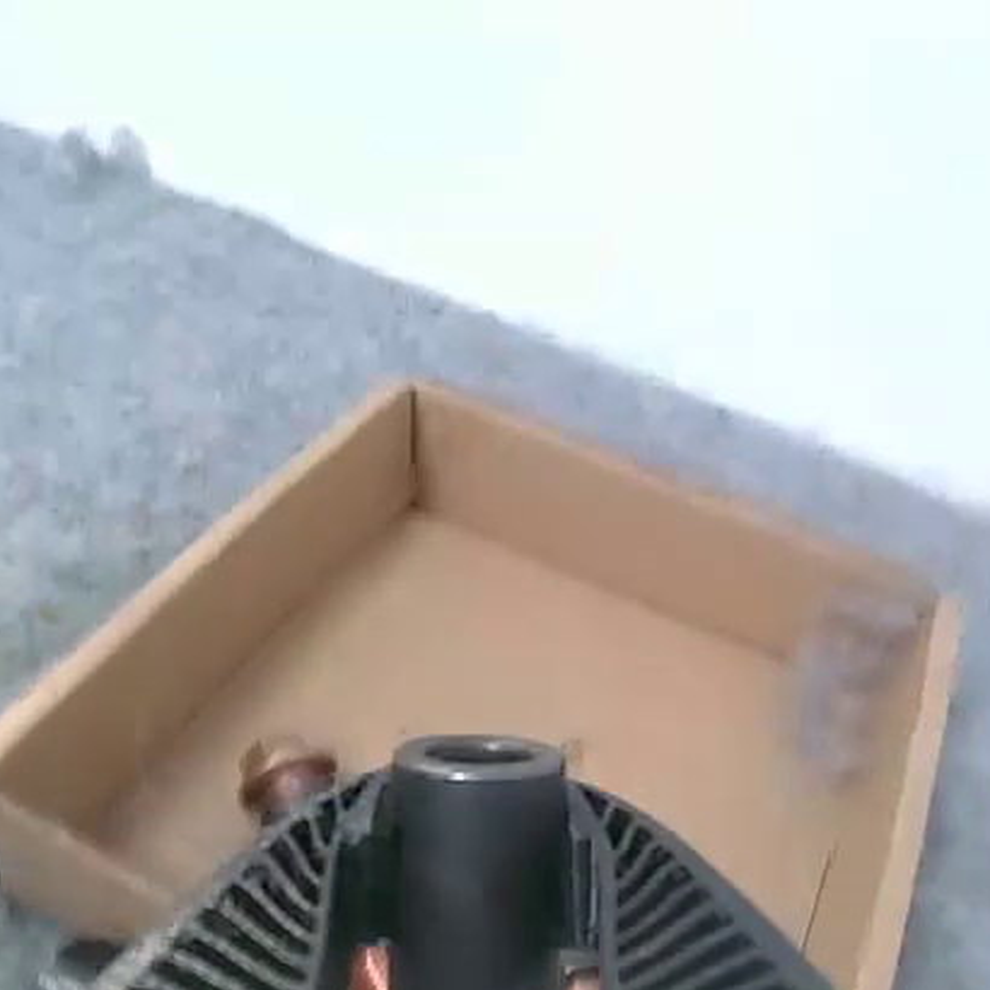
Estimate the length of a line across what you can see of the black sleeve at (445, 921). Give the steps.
Physical size ≈ 2.0 cm
Opposite edges: (371, 918), (567, 926)
Size in pixels = √((567 − 371)² + (926 − 918)²) = 196 px
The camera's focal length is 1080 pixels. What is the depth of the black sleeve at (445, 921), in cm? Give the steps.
Distance = focal length × physical size / size in pixels = 1080 × 2.0 / 196 = 11.0 cm
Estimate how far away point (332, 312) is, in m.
0.383
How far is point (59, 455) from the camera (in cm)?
29.8
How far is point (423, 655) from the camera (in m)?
0.263
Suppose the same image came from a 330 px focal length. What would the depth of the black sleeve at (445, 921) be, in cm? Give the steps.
Distance = focal length × physical size / size in pixels = 330 × 2.0 / 196 = 3.4 cm
